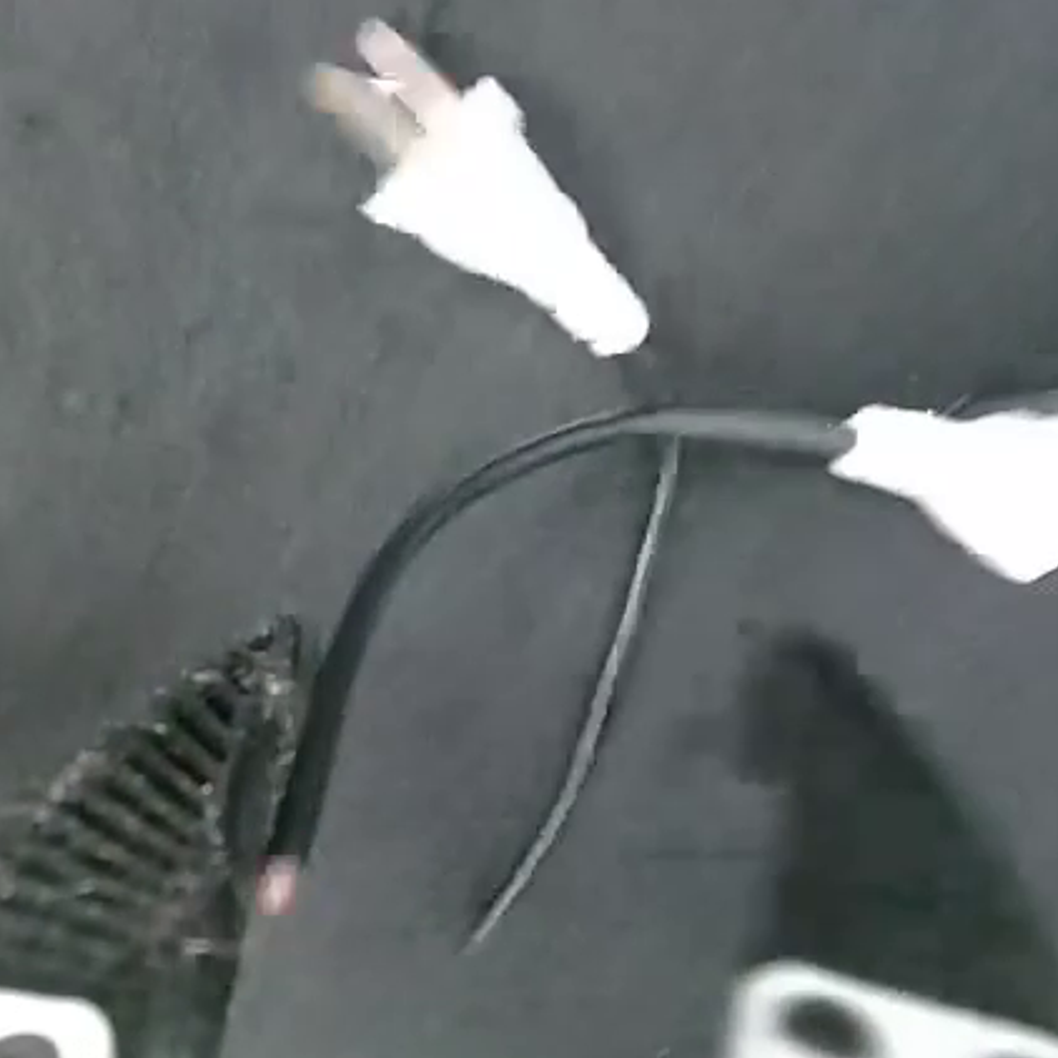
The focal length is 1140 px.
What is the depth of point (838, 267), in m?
0.169
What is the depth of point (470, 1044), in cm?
24.2
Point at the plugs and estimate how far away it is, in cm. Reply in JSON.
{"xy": [497, 199], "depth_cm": 14.7}
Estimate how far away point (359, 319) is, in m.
0.174
